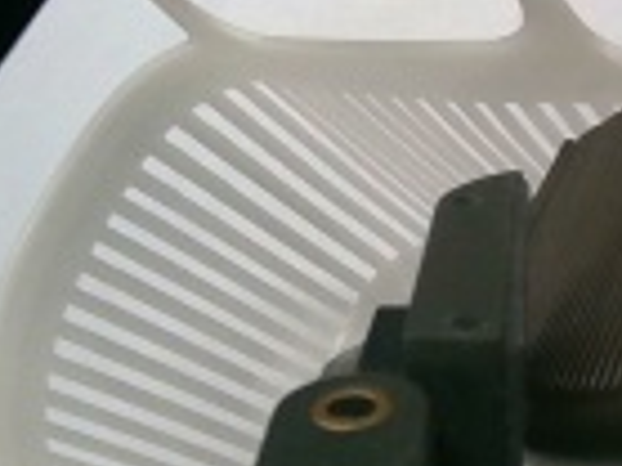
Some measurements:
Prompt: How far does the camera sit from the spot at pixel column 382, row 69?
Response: Roughly 0.169 m from the viewpoint.

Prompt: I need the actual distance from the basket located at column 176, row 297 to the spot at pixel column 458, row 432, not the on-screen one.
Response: 0.154 m

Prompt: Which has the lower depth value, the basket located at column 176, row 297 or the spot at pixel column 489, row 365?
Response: The spot at pixel column 489, row 365 is closest.

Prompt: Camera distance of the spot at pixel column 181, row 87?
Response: Its depth is about 0.210 m.

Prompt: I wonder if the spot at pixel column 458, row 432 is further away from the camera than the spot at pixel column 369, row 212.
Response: Nope.

